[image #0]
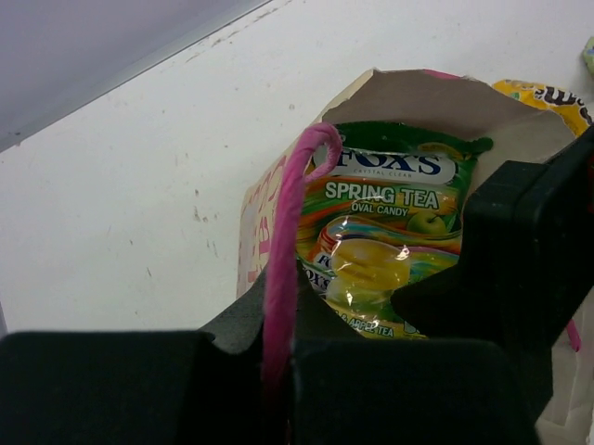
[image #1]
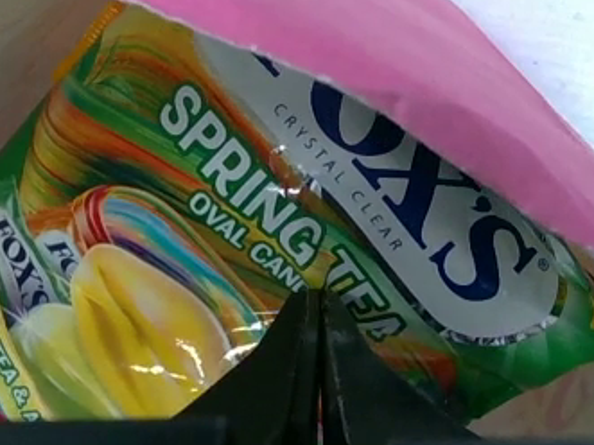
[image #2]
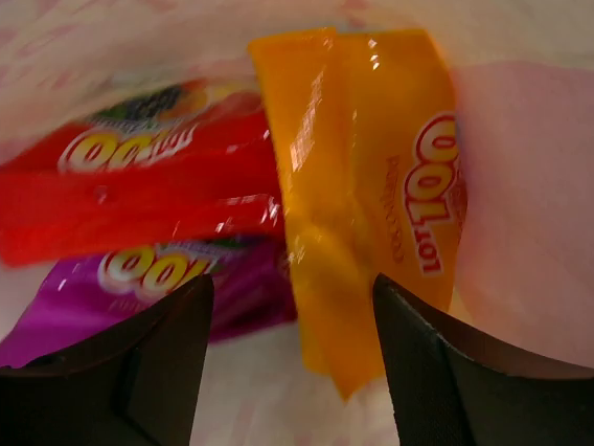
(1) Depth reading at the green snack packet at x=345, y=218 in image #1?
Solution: 139 millimeters
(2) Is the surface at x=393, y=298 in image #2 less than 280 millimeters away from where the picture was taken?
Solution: Yes
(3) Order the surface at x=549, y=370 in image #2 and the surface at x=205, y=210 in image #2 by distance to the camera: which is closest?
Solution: The surface at x=549, y=370 in image #2
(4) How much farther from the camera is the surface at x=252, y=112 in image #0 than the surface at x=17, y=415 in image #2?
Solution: 423 millimeters
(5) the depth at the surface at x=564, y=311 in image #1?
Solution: 134 millimeters
